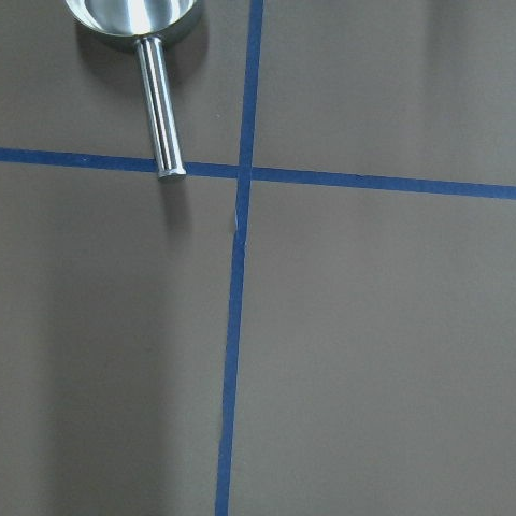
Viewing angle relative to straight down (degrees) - 1°
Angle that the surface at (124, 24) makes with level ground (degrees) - 11°
